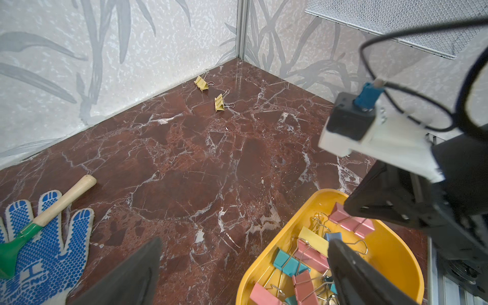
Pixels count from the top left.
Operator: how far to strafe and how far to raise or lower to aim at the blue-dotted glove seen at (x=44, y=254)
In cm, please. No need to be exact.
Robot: 29 centimeters left / 15 centimeters down.
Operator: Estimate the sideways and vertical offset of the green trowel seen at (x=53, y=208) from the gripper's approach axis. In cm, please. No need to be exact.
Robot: 30 centimeters left / 11 centimeters down.
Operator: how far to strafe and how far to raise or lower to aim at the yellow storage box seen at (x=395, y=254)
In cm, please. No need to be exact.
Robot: 23 centimeters right / 16 centimeters down.
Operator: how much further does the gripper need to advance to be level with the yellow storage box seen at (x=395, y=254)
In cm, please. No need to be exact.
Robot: 10 centimeters.
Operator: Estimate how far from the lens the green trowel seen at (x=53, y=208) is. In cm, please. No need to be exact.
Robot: 27 centimeters.
